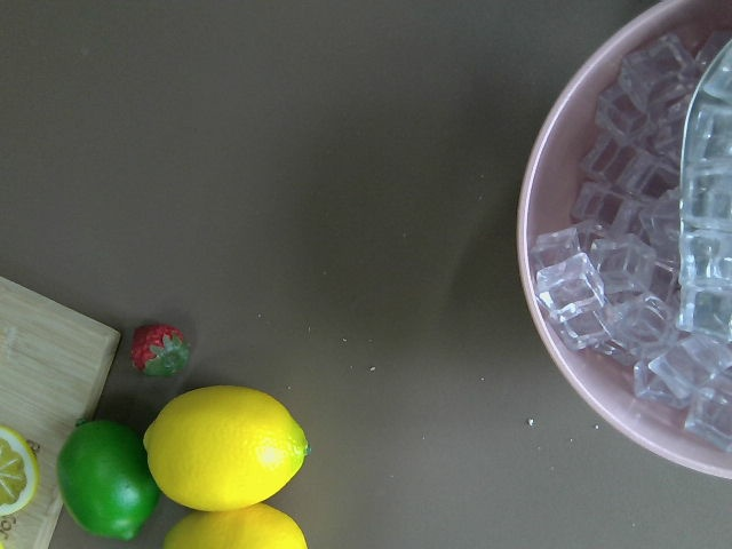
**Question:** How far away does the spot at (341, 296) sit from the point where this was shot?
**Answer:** Somewhere near 0.329 meters.

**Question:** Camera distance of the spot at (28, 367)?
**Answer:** Estimated at 0.341 meters.

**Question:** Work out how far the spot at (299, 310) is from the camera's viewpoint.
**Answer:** 0.333 meters, roughly.

